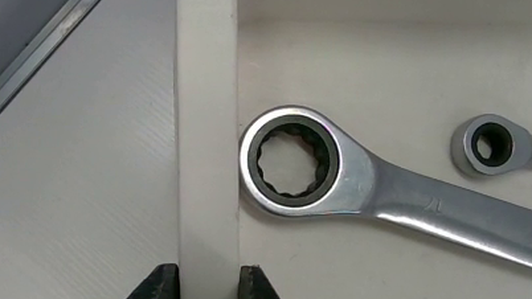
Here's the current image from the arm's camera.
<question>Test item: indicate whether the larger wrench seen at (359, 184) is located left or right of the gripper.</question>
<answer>Hmm, right.</answer>
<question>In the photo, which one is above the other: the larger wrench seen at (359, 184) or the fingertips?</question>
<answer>In the photo, the larger wrench seen at (359, 184) is above the fingertips.</answer>
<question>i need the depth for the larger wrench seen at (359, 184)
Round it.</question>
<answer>Maybe 6 in.</answer>
